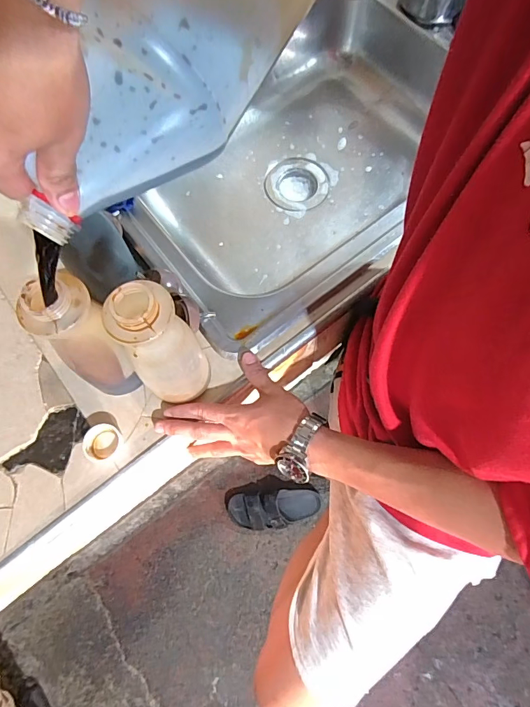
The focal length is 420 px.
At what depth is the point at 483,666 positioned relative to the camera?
1112mm

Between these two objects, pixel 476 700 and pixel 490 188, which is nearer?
pixel 490 188

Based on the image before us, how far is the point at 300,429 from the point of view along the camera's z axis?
17.09 inches

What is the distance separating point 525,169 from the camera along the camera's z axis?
0.222m

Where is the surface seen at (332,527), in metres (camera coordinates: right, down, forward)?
(0.087, 0.223, 0.540)

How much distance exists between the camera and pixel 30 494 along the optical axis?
0.463 metres

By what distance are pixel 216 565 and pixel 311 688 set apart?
811 millimetres

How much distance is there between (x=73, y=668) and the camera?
111.0cm

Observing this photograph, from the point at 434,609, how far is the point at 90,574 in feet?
3.408

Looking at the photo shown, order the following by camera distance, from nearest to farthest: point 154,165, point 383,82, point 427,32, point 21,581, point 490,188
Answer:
point 490,188 → point 154,165 → point 21,581 → point 427,32 → point 383,82

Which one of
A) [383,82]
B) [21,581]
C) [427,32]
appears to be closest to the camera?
[21,581]

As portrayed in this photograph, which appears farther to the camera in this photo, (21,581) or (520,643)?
(520,643)

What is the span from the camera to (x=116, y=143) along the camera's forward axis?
0.274 meters

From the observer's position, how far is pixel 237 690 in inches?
43.70

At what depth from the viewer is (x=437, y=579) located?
1.490 ft

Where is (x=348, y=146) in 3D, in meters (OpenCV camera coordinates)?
(0.154, -0.381, 0.776)

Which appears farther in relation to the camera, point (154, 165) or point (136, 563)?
point (136, 563)

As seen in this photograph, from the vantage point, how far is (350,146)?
0.776 meters

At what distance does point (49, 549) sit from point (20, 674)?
943 mm

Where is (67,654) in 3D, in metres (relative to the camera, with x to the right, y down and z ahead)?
(-0.522, 0.797, 1.116)

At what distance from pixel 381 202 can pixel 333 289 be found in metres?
0.292

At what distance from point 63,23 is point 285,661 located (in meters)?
0.611

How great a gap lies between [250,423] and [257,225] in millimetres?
407
